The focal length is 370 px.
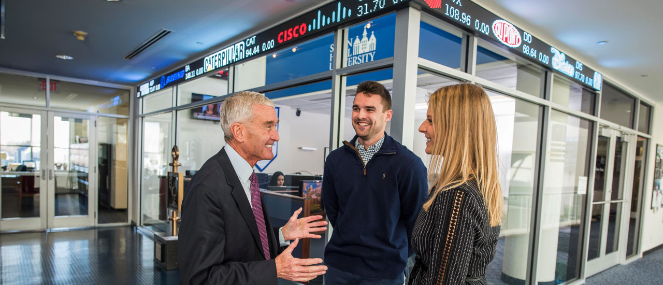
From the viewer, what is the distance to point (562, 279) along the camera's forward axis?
467 centimetres

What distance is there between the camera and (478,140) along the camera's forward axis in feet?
4.19

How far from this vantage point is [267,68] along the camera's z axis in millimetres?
3816

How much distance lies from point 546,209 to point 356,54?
3165mm

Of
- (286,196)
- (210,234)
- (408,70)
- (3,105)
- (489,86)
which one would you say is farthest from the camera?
(3,105)

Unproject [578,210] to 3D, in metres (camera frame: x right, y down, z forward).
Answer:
(3.31, 0.91, 4.95)

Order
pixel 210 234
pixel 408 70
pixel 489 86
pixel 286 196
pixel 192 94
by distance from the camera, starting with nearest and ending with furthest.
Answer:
pixel 210 234, pixel 408 70, pixel 489 86, pixel 286 196, pixel 192 94

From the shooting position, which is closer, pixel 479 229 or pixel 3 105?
pixel 479 229

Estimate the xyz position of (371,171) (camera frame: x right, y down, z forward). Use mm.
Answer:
(225, 166, 2100)

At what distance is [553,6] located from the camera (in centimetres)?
293

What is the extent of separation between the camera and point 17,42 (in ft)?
15.2

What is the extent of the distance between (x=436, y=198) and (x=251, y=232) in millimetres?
662

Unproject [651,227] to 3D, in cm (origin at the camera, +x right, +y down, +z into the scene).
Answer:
(603, 160, 696)

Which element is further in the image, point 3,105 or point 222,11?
point 3,105

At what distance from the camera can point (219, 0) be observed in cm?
318

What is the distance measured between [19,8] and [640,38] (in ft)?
19.5

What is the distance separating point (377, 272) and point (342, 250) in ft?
0.76

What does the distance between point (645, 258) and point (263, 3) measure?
7808mm

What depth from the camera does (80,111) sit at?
23.6 feet

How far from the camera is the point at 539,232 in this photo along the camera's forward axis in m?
4.08

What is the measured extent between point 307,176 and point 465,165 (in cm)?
271

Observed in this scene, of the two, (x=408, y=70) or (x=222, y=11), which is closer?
(x=408, y=70)

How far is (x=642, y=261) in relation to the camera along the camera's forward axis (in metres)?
6.43
